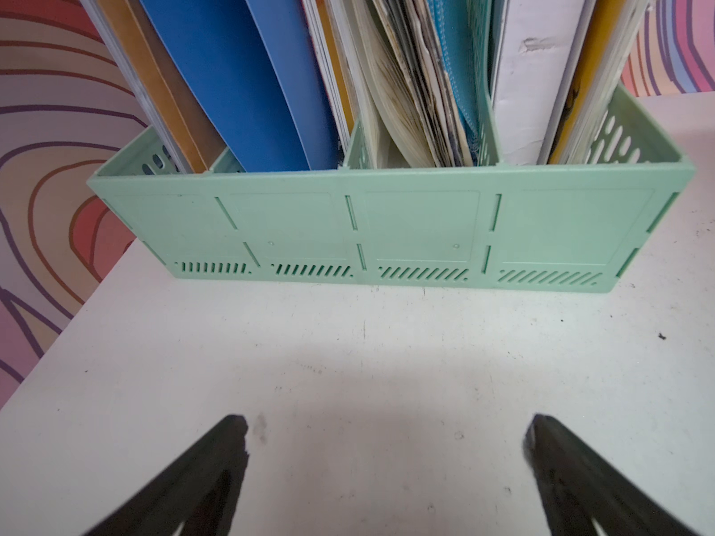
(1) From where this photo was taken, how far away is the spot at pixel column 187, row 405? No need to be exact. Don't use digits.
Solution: Eight inches.
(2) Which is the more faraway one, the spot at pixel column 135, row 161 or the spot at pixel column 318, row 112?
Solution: The spot at pixel column 135, row 161.
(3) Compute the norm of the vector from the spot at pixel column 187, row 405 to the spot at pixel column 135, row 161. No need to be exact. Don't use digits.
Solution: Six inches.
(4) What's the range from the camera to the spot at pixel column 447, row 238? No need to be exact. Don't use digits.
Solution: Seven inches.
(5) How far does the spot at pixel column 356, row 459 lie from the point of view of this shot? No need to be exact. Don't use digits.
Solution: Six inches.
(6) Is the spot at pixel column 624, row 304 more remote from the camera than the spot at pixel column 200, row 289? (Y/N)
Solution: N.
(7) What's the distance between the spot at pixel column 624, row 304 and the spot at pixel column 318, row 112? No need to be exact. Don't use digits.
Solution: Nine inches.
